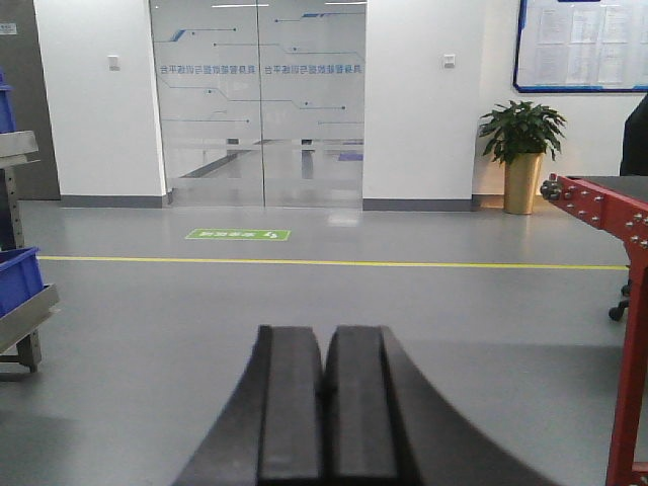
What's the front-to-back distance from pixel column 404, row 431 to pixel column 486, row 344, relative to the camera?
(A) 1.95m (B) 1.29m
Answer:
(A) 1.95m
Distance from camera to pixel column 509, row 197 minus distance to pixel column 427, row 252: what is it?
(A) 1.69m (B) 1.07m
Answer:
(B) 1.07m
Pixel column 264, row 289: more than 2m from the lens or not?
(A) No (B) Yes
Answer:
(B) Yes
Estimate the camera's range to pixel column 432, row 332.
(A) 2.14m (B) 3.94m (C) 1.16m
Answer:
(A) 2.14m
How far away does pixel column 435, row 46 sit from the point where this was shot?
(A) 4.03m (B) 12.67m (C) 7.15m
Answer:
(A) 4.03m
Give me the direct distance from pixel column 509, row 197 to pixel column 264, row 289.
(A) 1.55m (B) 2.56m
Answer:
(B) 2.56m
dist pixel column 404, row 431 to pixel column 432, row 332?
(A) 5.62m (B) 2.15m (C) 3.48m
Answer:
(B) 2.15m
